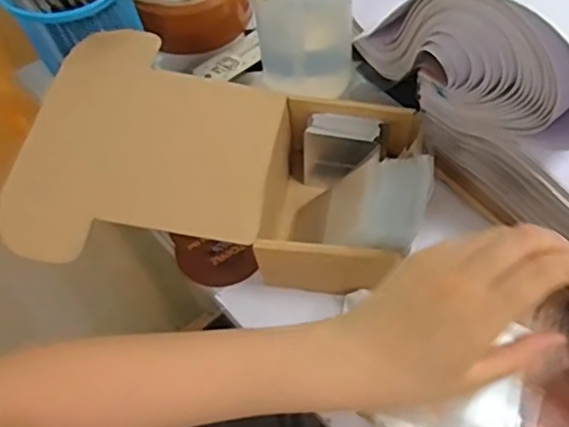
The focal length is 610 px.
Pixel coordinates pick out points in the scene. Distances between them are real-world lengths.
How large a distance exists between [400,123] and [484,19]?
4.05 inches

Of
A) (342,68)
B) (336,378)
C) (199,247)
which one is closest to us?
(336,378)

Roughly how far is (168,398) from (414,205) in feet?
0.584

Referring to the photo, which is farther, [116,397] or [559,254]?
[116,397]

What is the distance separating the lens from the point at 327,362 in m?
0.336

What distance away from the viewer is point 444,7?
391 mm

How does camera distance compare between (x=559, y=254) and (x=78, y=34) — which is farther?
(x=78, y=34)

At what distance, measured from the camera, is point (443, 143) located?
1.442 ft

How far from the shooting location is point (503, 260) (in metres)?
0.297

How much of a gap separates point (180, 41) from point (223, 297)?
246 millimetres

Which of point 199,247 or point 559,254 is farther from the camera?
point 199,247

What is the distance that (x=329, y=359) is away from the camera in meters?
0.335

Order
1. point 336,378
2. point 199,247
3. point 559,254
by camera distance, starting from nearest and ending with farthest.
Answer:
point 559,254
point 336,378
point 199,247

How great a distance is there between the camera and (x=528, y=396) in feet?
1.229

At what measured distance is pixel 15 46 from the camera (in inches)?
25.60

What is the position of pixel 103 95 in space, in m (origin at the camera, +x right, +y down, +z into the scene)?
(-0.117, -0.077, 0.441)

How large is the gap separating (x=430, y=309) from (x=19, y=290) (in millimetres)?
832

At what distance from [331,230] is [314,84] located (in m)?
0.162

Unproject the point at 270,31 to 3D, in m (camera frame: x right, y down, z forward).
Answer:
(-0.007, -0.138, 0.489)

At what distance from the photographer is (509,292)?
0.952 feet

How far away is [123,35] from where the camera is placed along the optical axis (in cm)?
48.1

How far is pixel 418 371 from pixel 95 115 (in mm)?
270

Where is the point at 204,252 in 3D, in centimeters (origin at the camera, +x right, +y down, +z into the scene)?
(-5.6, 3.0, 46.2)
